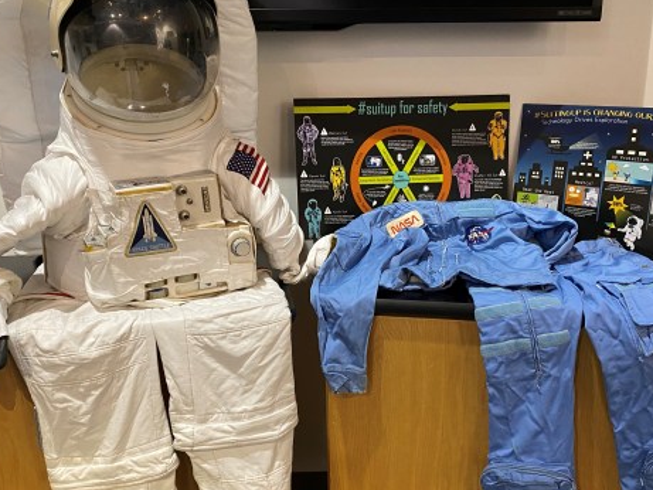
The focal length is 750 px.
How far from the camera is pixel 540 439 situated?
45.7 inches

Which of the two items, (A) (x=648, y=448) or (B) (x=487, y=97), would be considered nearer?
(A) (x=648, y=448)

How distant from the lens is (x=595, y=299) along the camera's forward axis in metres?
1.16

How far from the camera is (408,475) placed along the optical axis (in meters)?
1.30

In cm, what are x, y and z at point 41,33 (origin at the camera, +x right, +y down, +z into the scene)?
(-46, -35, 127)

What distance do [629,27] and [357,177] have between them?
61 cm

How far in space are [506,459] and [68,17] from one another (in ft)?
3.07

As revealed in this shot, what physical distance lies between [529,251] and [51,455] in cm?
83

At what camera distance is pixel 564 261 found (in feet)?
4.32

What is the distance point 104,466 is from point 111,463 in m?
0.01

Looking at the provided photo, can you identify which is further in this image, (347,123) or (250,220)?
(347,123)

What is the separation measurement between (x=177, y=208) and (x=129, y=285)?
0.14 meters

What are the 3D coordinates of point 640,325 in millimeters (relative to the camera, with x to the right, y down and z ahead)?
(471, 120, 1106)

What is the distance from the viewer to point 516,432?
1172 mm

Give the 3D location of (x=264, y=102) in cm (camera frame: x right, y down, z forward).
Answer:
(-12, -29, 153)

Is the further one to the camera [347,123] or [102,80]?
[347,123]

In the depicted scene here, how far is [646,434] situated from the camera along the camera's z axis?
1.15 metres

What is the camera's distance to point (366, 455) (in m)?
1.30

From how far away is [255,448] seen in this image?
1.20m

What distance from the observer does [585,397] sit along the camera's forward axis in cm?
119

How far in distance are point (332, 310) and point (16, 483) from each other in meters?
0.59
